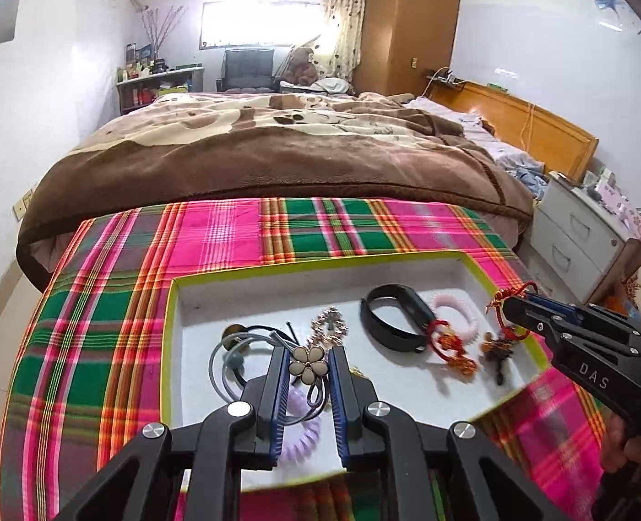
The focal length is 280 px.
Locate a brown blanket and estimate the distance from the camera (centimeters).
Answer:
[268,154], 65.6 centimeters

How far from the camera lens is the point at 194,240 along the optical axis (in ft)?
0.922

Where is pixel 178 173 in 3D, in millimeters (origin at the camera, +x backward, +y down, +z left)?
(-557, -201, 317)

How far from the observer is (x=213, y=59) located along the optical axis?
6.708 ft

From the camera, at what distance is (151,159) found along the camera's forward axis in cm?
56.8

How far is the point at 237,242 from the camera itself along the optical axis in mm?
284

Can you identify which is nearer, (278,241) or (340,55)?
(278,241)

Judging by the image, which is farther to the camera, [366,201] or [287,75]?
[287,75]

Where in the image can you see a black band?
(394, 323)

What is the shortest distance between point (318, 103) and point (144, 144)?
880 millimetres

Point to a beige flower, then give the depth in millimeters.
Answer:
(309, 363), 114 millimeters

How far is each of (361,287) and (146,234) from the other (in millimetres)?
244

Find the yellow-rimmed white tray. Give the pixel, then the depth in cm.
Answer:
(190, 328), 19.5 cm

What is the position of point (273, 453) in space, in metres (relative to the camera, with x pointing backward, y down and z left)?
(-0.061, 0.051, 0.012)

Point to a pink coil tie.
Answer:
(456, 312)

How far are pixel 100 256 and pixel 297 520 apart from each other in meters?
0.303

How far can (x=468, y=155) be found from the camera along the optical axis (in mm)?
895

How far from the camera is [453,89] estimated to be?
5.407 feet

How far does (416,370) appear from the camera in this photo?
0.624 feet

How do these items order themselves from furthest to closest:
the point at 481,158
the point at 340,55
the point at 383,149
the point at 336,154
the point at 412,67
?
1. the point at 340,55
2. the point at 412,67
3. the point at 481,158
4. the point at 383,149
5. the point at 336,154

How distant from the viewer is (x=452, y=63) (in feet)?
5.519

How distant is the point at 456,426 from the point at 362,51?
2.906 m
